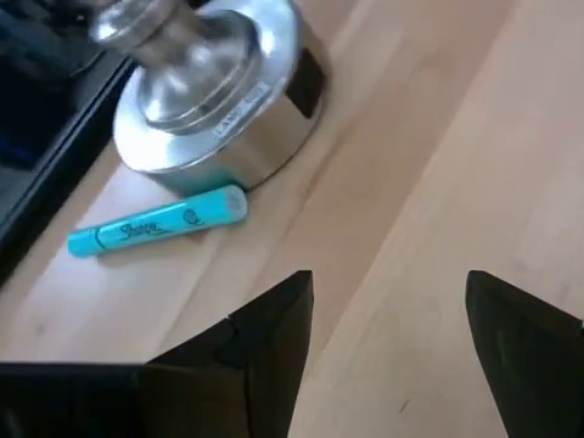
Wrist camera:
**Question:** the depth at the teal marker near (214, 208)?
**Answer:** approximately 19.1 centimetres

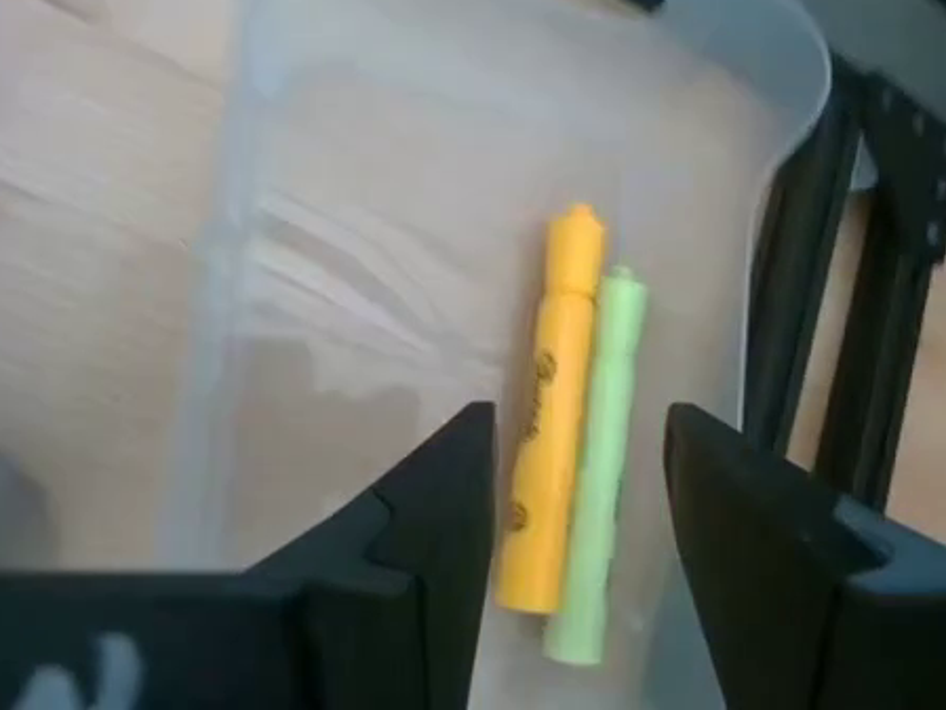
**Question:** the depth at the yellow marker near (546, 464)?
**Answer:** approximately 20.1 centimetres

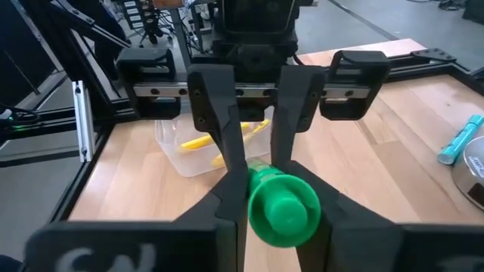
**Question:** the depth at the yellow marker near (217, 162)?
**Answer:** approximately 41.7 centimetres

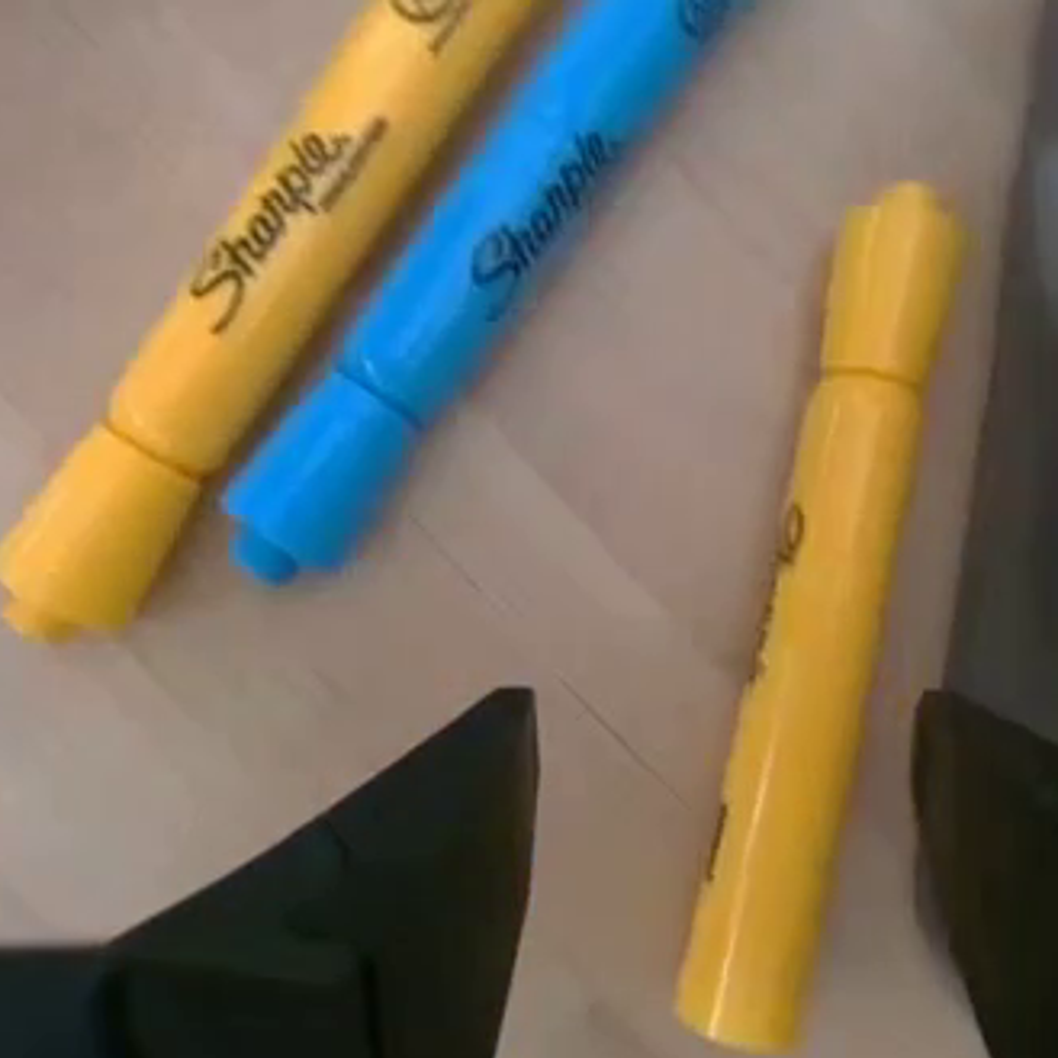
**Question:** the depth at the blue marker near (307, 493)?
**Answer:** approximately 13.3 centimetres

